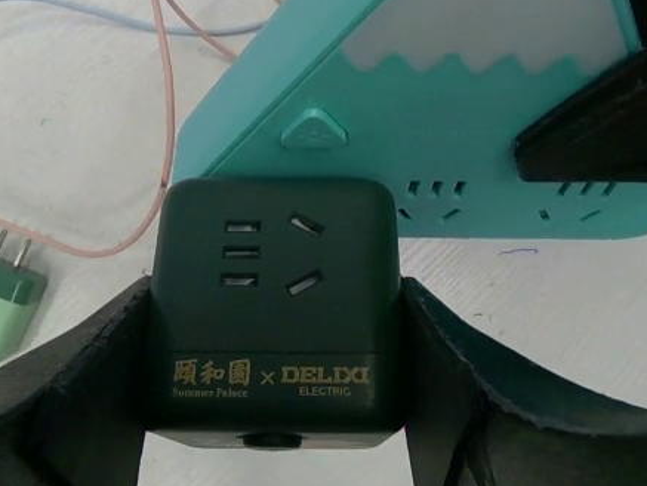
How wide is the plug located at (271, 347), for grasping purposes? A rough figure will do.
5 centimetres
